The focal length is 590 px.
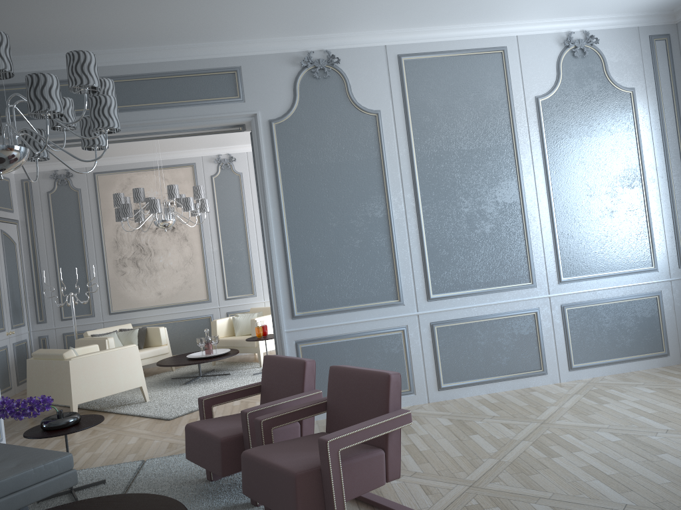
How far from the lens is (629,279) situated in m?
4.55

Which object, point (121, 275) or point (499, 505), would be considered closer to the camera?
point (499, 505)

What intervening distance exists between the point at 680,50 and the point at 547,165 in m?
1.46

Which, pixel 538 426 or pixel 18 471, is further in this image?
pixel 538 426

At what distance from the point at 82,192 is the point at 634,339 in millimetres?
6491

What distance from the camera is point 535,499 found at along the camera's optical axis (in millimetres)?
2568

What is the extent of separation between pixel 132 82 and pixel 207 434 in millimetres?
2540

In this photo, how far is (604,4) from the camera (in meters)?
4.30

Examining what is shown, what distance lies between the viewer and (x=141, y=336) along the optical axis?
705cm

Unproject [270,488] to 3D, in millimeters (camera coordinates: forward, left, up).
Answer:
(2353, 280, -974)

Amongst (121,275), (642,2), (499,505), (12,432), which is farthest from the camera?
(121,275)

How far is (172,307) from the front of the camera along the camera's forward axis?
25.1 ft

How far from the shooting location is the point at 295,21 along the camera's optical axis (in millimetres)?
3943

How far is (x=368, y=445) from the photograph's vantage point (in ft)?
8.34

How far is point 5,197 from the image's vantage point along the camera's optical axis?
23.4ft

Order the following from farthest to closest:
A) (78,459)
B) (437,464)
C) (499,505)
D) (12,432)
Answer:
(12,432) > (78,459) > (437,464) > (499,505)

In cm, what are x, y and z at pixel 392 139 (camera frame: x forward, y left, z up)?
(435, -38, 78)

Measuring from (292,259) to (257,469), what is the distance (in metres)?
1.97

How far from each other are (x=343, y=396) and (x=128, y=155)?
5810mm

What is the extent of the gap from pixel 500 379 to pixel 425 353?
60 centimetres

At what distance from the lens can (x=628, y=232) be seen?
15.0 feet

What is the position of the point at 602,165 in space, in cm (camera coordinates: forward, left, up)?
(455, -202, 61)

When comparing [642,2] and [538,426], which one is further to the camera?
[642,2]
